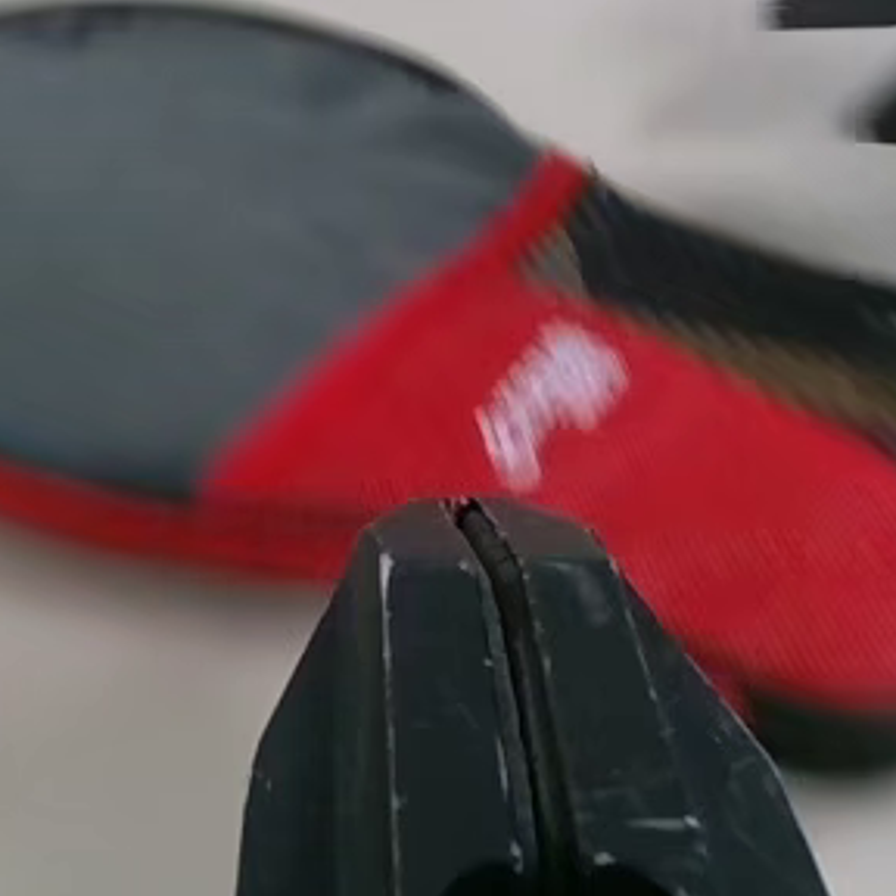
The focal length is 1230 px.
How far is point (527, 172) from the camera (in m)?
0.280
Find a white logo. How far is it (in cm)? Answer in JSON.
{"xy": [567, 381], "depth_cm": 22.1}
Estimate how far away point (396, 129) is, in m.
0.295
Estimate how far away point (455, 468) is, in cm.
20.5
